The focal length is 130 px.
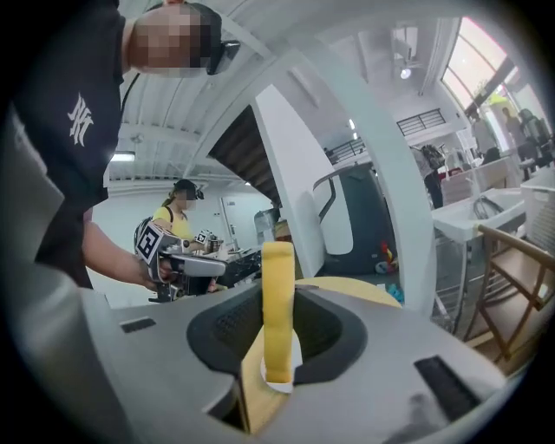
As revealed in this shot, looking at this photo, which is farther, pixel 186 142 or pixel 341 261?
pixel 186 142

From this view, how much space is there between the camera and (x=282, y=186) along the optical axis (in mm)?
1239

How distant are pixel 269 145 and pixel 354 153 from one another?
5652 mm

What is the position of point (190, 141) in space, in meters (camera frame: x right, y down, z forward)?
(-1.408, -1.286, 1.697)

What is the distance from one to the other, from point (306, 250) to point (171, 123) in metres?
2.535

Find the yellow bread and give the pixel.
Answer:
(278, 298)

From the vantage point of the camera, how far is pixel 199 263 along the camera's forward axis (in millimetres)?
196

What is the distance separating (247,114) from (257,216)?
5.931ft

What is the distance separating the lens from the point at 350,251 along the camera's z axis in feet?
3.625

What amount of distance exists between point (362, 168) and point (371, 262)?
82.0cm

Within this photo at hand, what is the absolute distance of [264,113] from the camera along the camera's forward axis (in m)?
1.320

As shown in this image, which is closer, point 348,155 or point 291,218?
point 291,218

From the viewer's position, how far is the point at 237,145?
6.954ft

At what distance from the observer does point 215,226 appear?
3.456m

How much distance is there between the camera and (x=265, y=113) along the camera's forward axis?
1.357 meters

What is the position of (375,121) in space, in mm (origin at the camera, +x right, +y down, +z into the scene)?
(556, -564, 532)

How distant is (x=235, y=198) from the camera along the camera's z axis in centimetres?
412.1

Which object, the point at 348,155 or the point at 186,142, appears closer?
the point at 186,142
